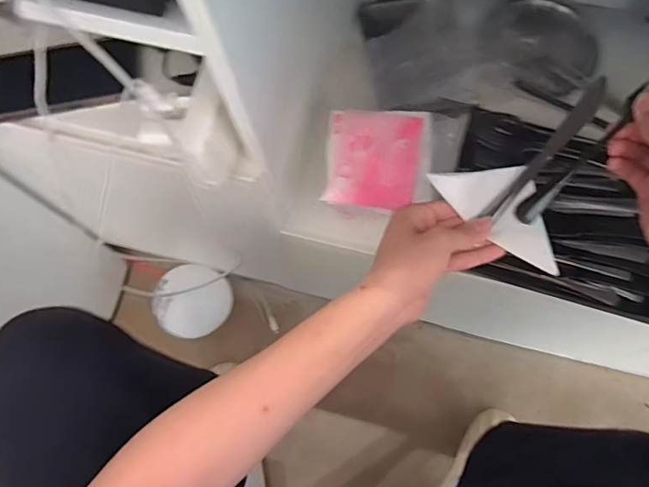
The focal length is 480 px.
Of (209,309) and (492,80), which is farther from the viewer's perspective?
(209,309)

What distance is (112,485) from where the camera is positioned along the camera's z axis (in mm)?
333

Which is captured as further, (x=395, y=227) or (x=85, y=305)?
(x=85, y=305)

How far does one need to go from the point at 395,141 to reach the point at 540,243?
0.207 m

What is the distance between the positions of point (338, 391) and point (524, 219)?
1.901 feet

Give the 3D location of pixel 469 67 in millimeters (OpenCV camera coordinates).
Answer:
(196, -231, 632)

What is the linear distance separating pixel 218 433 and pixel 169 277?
55.0cm

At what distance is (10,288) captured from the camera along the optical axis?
827mm

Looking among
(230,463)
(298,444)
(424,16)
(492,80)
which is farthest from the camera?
(298,444)

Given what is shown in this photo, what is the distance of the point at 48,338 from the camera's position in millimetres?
452

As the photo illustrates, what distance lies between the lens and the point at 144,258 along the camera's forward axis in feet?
3.202

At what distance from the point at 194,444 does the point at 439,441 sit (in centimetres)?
62.9

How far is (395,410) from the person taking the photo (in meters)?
0.850

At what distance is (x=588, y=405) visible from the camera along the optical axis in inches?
32.03

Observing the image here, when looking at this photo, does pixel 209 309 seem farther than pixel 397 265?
Yes

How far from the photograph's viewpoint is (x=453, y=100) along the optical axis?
602mm

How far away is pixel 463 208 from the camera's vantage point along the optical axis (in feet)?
1.421

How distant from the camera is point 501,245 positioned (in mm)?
431

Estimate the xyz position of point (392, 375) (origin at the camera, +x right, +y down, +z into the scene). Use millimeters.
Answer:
(129, 246, 856)

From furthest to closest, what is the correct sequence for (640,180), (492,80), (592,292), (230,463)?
(492,80), (592,292), (640,180), (230,463)

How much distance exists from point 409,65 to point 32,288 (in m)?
0.710

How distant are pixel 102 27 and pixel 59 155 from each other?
0.290 m

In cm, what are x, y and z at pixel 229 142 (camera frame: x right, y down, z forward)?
(-8.8, -9.4, 47.5)
